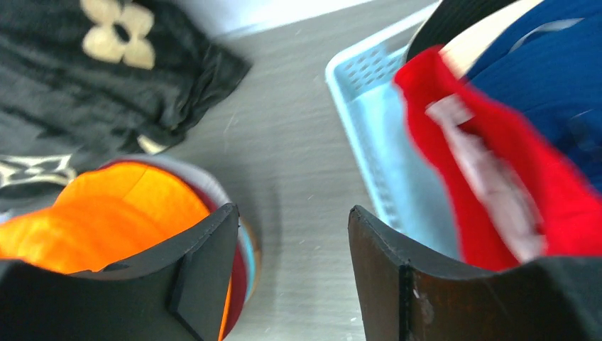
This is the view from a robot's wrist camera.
Going sideways, which direction moves the gripper away from the blue hat near (554, 71): right or left? left
Hey, is the red hat near (497, 178) more than 130 mm away from the gripper's fingertips if you measure in a straight line? Write 1 for yes and 0 for no. 1
The red hat near (497, 178) doesn't move. Which direction in the frame, up or down, does the blue hat near (554, 71) have to travel to reach it? down
